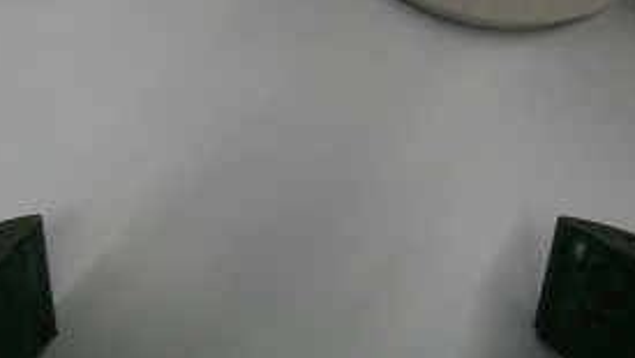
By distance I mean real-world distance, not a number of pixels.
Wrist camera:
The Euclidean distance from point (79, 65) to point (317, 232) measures 0.072 m.
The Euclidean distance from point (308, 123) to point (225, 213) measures 0.030 m.
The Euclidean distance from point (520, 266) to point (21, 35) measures 0.130 m.
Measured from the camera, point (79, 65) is 0.119 m away.
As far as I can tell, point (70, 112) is 0.112 m from the camera.
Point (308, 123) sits 0.118 m from the camera.
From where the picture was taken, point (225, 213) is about 0.105 m away.
